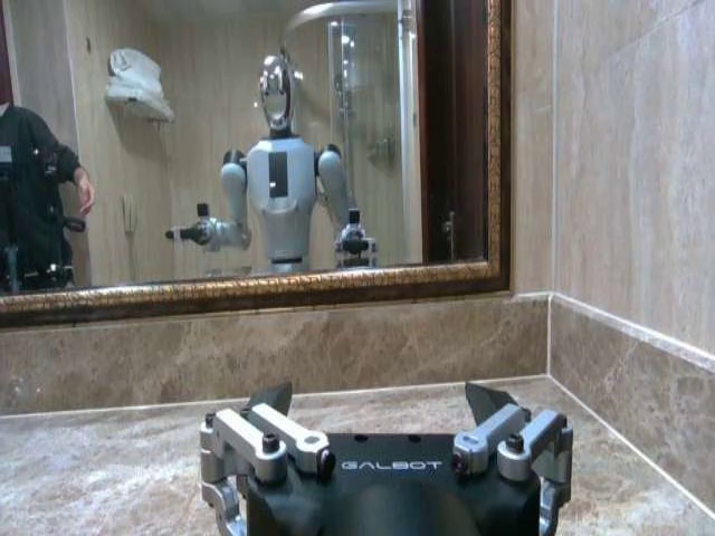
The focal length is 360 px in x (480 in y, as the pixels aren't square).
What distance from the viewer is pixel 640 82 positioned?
1.615 feet

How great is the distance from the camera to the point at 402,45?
2.31 m

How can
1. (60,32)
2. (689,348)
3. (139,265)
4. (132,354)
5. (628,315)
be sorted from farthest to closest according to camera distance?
(139,265) → (60,32) → (132,354) → (628,315) → (689,348)

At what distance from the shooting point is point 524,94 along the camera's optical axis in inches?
27.67

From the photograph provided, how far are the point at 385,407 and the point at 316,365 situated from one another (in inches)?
5.78

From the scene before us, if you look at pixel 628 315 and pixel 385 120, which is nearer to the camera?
pixel 628 315

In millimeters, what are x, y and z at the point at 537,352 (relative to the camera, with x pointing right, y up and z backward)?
(351, -115, -715)

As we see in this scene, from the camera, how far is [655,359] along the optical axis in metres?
0.47

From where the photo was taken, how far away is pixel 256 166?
4.911 ft

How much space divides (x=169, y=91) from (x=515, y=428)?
139.72 inches

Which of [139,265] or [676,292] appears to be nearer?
[676,292]

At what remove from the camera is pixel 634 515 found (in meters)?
0.40

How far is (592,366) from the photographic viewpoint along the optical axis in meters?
0.59

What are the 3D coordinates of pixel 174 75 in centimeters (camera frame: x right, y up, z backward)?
(-156.7, 126.3, -305.6)

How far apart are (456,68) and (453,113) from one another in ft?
0.48

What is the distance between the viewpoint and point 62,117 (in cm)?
202.5

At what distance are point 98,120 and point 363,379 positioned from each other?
2.39 meters

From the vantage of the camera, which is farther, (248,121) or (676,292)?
(248,121)

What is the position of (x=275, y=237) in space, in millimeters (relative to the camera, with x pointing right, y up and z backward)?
(-353, 116, -1512)

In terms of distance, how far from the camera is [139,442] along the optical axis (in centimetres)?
58.3

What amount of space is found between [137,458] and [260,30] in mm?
3123

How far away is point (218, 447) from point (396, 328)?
1.815ft

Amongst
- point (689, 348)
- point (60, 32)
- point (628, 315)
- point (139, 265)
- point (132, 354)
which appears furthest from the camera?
point (139, 265)
